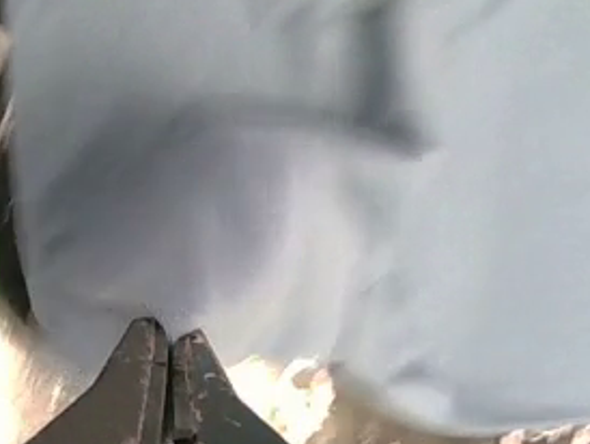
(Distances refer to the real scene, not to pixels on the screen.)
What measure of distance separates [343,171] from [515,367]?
0.472ft

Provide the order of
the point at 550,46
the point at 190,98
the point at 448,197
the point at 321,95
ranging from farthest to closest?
1. the point at 550,46
2. the point at 448,197
3. the point at 321,95
4. the point at 190,98

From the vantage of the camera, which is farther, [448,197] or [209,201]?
[448,197]

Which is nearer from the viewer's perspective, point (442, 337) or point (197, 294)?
point (197, 294)

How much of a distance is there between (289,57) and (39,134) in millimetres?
114

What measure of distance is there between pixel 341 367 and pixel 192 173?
4.45 inches

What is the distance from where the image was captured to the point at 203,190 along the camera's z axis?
1.115 ft

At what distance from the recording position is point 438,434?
16.23 inches

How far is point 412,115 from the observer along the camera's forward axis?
395 millimetres

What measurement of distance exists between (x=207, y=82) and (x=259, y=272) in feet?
0.264

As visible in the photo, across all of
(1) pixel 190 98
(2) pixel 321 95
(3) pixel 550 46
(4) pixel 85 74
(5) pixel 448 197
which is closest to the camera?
(4) pixel 85 74

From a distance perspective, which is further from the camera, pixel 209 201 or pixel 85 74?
pixel 209 201

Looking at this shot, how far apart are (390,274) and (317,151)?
6.8 centimetres

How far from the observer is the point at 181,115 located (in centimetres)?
33.5

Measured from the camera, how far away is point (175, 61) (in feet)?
1.090

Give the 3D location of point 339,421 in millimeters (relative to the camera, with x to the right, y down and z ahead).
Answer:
(19, 90, 382)

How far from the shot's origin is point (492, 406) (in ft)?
1.409

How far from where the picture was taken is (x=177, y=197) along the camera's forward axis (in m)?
0.334

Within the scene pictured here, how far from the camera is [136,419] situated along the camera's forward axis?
9.7 cm

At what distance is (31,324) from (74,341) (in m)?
0.019

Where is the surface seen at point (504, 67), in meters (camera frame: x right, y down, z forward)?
(0.100, -0.074, 0.424)

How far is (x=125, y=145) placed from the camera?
1.058 ft

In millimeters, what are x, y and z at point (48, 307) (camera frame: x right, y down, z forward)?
(-93, 32, 308)
